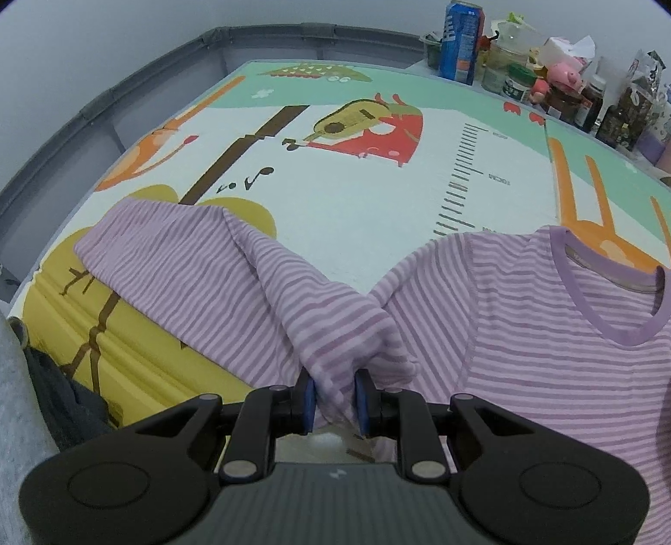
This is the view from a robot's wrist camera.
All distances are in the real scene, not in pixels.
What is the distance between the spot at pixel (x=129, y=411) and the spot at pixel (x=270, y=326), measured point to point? Approx. 129 millimeters
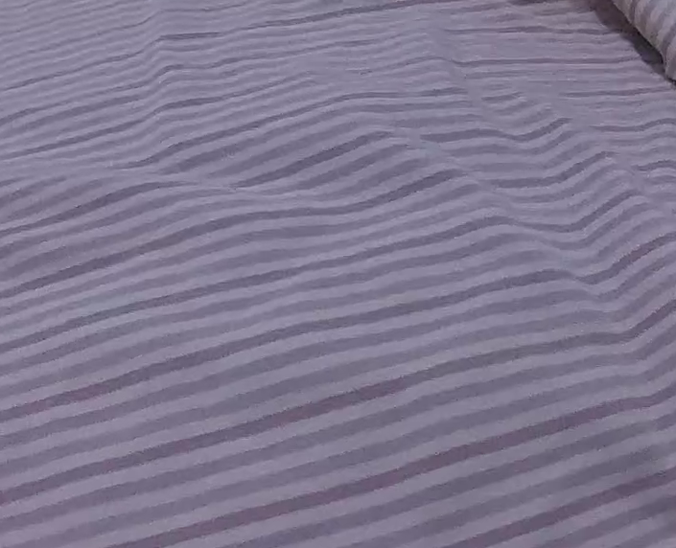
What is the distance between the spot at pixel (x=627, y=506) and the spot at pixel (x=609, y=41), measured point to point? Approx. 217 millimeters
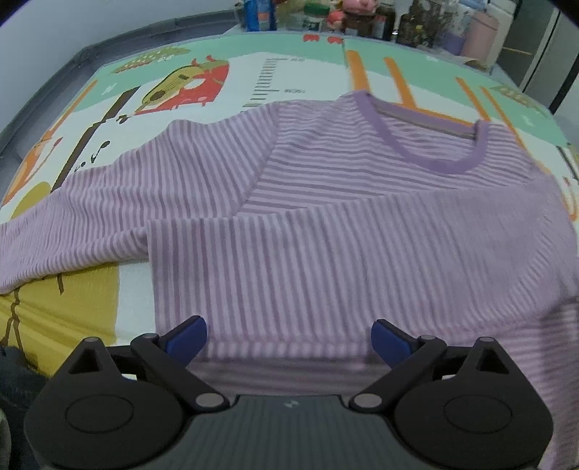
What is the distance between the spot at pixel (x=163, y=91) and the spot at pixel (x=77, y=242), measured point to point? Approx. 276 millimeters
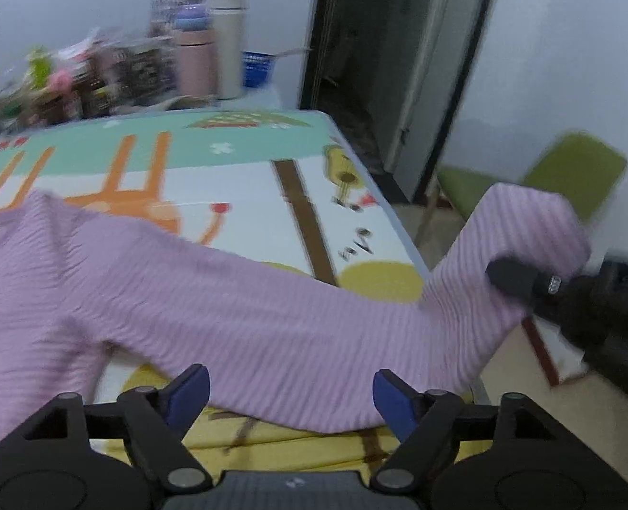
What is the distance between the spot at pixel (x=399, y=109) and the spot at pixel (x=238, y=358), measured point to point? Approx. 2018 millimeters
